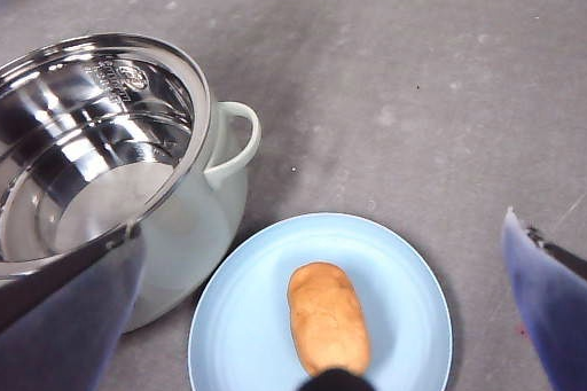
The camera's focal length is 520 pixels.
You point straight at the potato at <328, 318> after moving 0.001 meters right and 0.181 meters down.
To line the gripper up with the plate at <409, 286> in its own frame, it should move 0.068 meters right and 0.197 meters down.
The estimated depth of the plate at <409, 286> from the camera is 0.426 meters.
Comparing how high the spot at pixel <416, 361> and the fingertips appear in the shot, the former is lower.
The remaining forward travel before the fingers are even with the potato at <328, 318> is 0.180 meters.
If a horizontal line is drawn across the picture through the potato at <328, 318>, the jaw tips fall above it.
